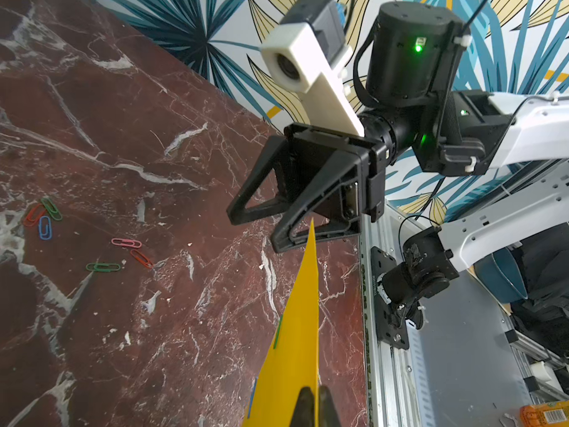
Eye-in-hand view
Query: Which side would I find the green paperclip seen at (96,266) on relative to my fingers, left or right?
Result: left
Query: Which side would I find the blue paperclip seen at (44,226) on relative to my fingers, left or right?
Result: left
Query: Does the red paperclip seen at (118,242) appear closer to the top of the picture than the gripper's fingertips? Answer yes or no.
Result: Yes.
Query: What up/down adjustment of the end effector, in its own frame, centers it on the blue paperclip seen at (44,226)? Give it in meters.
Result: down: 0.03
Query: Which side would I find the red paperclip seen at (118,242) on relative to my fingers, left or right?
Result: left
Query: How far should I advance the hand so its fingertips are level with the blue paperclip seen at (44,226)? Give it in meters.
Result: 0.19
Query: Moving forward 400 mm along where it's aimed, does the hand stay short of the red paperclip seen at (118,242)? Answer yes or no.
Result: No.
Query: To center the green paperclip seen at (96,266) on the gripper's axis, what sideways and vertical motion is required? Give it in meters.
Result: left: 0.22, down: 0.06
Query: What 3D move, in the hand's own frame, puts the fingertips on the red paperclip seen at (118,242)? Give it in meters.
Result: left: 0.22, down: 0.06, forward: 0.21
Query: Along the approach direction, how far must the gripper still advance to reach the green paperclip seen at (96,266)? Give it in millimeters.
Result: 179
